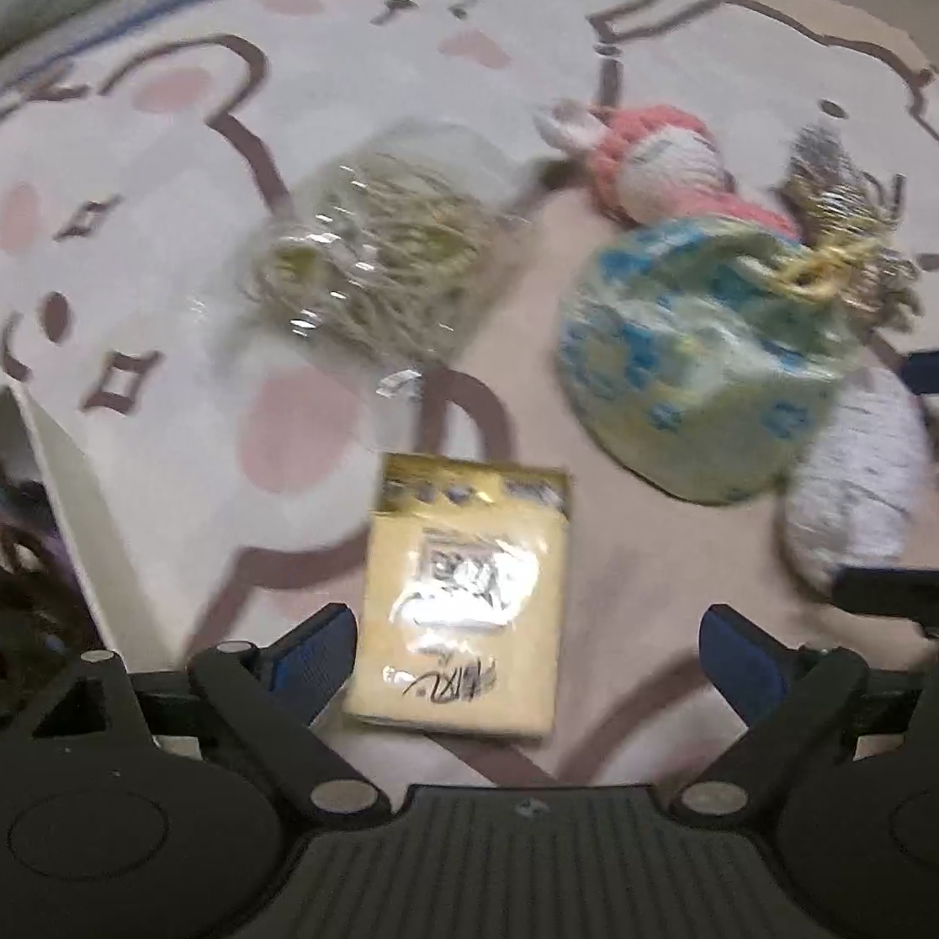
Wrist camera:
**Compared with the pink crochet doll, is the yellow packet on the right or the left in the picture?**
left

**With an aperture of 7 centimeters, is the gripper too narrow for the yellow packet? (Y/N)**
N

**is the yellow packet down or up from the pink crochet doll in the frame**
down

